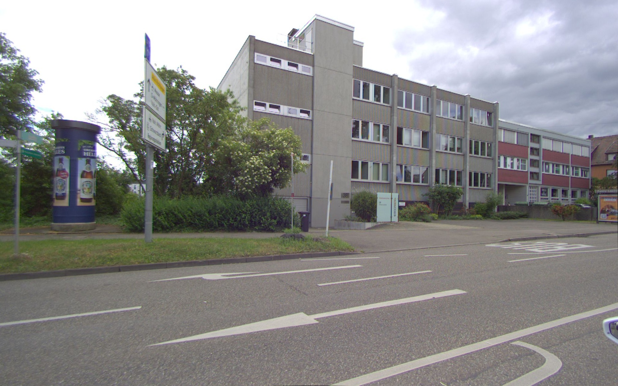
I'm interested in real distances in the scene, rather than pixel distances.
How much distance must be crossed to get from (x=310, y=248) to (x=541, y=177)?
43.8m

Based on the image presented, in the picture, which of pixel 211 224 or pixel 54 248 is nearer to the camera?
pixel 54 248

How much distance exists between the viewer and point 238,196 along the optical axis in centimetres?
1458

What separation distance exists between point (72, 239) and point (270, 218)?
23.8 ft

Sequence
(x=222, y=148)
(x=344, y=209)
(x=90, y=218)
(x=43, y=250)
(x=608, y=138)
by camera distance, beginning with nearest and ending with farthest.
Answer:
(x=43, y=250) → (x=90, y=218) → (x=222, y=148) → (x=344, y=209) → (x=608, y=138)

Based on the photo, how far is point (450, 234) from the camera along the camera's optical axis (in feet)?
46.6

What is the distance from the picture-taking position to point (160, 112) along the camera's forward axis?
9.89m

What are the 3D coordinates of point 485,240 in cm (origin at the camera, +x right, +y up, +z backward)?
(732, -182, -1332)

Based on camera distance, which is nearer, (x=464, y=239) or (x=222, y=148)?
(x=464, y=239)

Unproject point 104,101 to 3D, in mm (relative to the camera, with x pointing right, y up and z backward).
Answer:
(-9675, 4206, -14788)

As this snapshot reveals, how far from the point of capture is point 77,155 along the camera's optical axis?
12.5 metres

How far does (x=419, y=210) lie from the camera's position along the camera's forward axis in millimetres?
22514

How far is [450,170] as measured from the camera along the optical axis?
34.1 metres

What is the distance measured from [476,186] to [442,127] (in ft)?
25.0

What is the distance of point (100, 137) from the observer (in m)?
14.5

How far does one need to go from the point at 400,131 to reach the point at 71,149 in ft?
79.9

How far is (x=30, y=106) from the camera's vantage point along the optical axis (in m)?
16.7

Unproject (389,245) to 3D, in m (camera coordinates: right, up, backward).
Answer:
(2.76, -1.70, -11.18)

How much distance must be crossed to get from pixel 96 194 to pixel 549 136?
5059cm

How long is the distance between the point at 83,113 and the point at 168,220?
6.62m

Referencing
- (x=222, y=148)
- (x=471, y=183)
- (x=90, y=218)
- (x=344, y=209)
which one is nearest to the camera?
(x=90, y=218)

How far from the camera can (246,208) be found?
1396cm

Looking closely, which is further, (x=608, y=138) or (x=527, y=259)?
(x=608, y=138)
